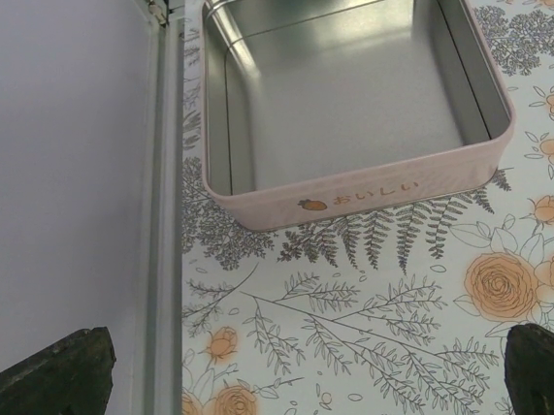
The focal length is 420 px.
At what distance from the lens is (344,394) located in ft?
0.79

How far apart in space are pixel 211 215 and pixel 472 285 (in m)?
0.18

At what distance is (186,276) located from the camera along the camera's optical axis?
297 millimetres

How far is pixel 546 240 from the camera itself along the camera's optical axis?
0.24m

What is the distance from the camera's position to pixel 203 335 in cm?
27.7

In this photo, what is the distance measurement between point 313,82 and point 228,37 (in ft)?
0.28

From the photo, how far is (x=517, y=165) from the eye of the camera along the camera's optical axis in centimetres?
26.1

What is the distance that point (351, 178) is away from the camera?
0.765ft

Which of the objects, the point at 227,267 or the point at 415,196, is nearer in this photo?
the point at 415,196

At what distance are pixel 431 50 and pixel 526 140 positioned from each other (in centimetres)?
10.3

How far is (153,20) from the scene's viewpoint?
46.0 centimetres

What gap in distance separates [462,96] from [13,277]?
0.31 metres

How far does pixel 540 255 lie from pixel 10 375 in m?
0.26

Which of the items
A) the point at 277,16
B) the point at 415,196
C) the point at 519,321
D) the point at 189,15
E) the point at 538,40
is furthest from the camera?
the point at 189,15

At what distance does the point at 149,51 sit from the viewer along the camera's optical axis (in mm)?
450

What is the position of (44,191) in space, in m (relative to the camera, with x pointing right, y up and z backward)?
(-0.150, 0.011, -0.278)

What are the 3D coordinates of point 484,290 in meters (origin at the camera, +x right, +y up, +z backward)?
(0.121, -0.048, -0.239)

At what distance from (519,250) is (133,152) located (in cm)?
31.5

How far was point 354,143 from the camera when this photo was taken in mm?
306

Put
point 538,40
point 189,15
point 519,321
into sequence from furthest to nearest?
1. point 189,15
2. point 538,40
3. point 519,321

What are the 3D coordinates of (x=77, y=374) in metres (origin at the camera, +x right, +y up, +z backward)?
(-0.039, -0.032, -0.084)

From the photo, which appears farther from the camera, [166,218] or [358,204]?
[166,218]

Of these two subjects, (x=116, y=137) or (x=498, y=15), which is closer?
(x=498, y=15)
